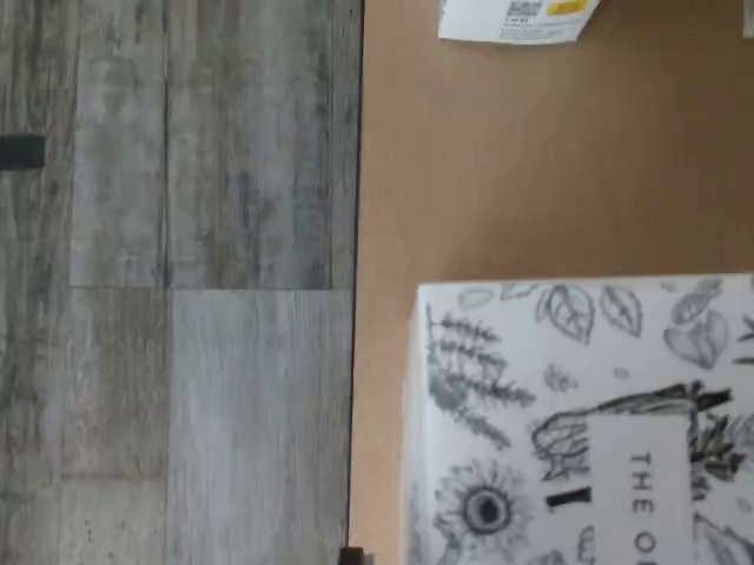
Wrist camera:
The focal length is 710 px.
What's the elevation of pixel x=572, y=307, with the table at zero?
About 0.183 metres
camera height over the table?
About 0.294 metres
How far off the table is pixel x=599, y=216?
About 0.000 metres
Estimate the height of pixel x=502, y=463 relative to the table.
About 0.184 metres
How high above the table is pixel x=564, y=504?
About 0.185 metres
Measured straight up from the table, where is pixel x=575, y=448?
About 0.185 metres
